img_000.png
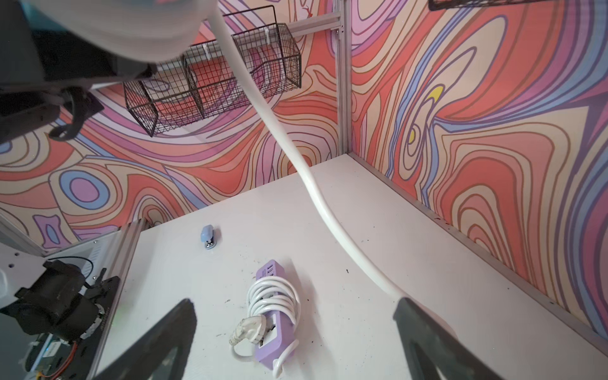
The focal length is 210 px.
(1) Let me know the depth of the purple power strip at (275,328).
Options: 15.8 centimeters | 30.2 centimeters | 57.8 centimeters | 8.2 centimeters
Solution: 30.2 centimeters
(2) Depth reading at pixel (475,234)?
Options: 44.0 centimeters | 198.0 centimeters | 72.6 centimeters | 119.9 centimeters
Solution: 44.0 centimeters
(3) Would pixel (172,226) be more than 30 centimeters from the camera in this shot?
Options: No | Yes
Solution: Yes
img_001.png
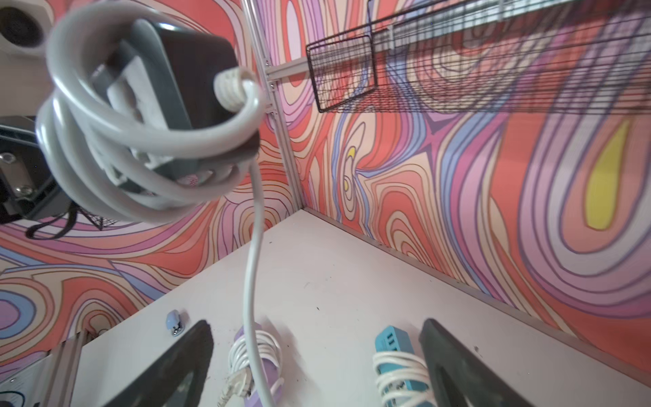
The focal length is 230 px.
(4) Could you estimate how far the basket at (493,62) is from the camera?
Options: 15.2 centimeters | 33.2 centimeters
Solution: 33.2 centimeters
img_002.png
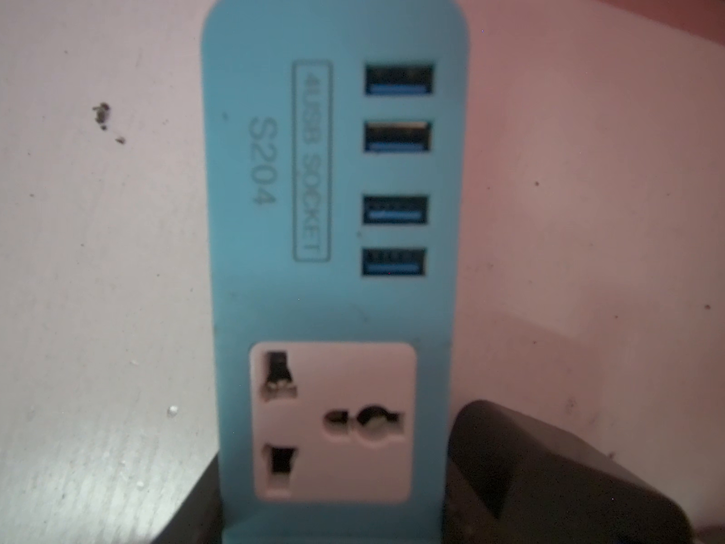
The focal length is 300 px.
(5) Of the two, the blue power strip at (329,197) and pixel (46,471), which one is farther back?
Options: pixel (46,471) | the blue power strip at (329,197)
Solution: pixel (46,471)
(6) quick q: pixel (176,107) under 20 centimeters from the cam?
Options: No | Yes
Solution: Yes
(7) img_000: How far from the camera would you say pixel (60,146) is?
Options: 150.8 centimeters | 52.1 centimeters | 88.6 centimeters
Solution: 52.1 centimeters
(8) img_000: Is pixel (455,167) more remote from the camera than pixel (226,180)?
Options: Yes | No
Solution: No
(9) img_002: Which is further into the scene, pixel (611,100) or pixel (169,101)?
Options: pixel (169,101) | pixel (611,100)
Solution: pixel (611,100)
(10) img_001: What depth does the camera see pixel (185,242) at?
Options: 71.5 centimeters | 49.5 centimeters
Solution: 71.5 centimeters
